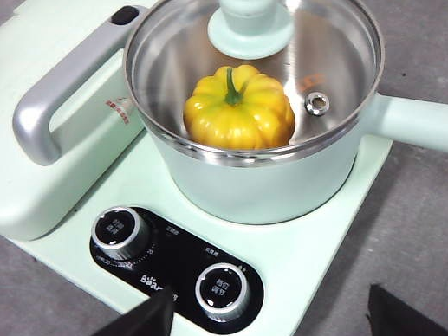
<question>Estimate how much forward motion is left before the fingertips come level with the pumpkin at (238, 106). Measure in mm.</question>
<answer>171</answer>
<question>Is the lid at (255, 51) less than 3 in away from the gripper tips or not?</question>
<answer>No.</answer>
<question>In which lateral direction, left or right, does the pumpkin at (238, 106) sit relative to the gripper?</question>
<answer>left</answer>
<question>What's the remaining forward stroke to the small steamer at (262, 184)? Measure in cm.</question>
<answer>11.6</answer>
